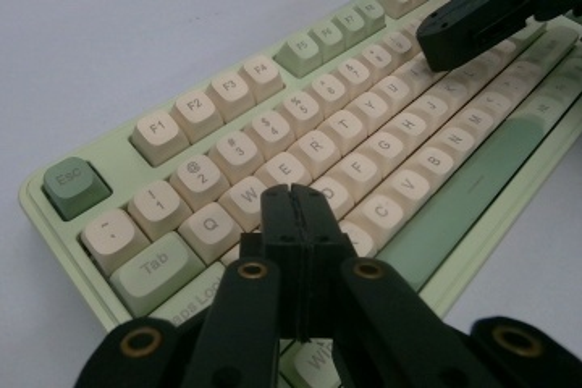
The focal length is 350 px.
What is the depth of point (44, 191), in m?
0.131
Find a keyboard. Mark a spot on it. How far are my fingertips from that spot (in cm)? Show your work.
Where the fingertips would meet: pixel (282, 217), depth: about 11.4 cm
Keyboard: pixel (427, 149), depth: about 15.2 cm
Forward = object depth - fingertip depth = 15.2 - 11.4 = 3.8 cm
Right of the fingertips: about 6.6 cm
Down from the fingertips: about -2.7 cm
Total distance = sqrt(forward^2 + right^2 + down^2) = sqrt(3.8^2 + 6.6^2 + (-2.7)^2) = 8.1 cm
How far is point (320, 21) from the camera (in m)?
0.187
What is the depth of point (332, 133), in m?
0.153
